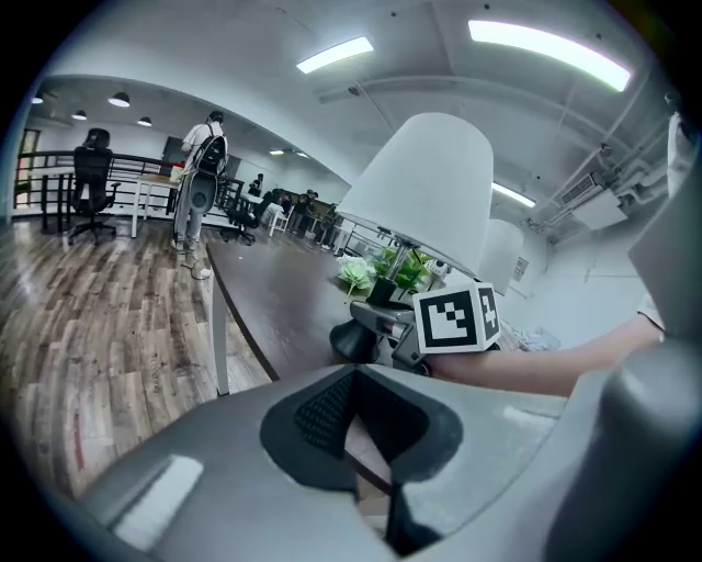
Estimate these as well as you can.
The depth of the spot at pixel x=294, y=317 is 29.6 cm.
The spot at pixel x=318, y=157 lies at roughly 318.5 cm from the camera.
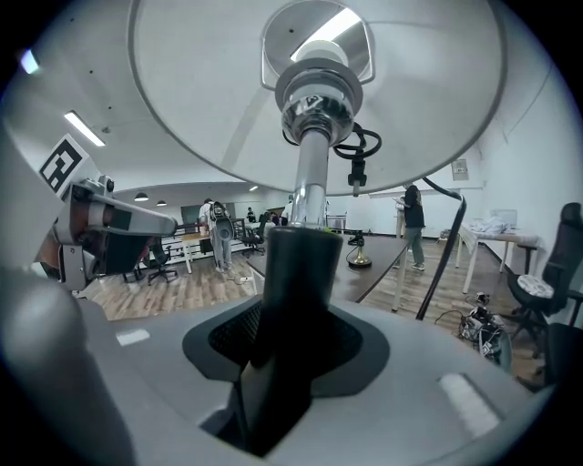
The depth of the spot at pixel x=264, y=194 is 463.0 cm.
The spot at pixel x=193, y=208 lies at roughly 374.4 cm from the camera.
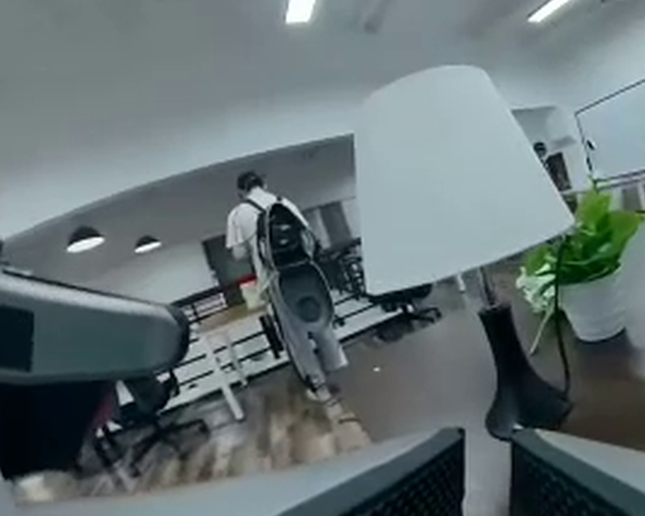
The depth of the spot at pixel x=537, y=98 is 412.6 cm.
The spot at pixel x=471, y=52 lies at roughly 399.3 cm from the camera.
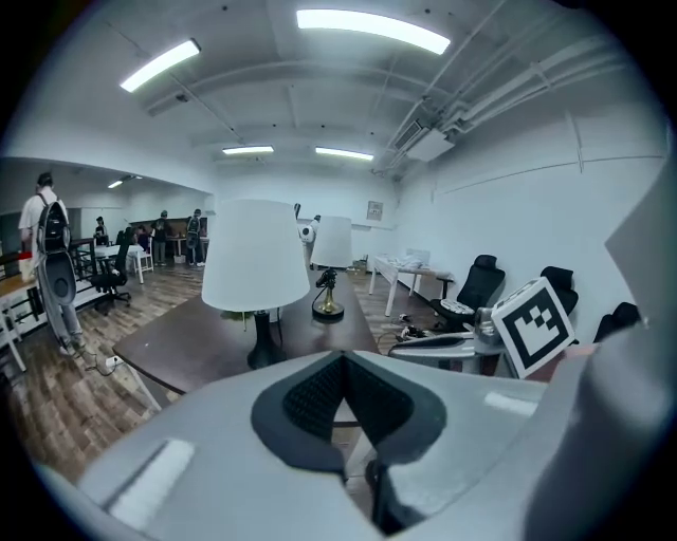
The depth of the spot at pixel x=339, y=249 is 54.0 cm.
The spot at pixel x=335, y=185 lies at roughly 391.5 cm from the camera.
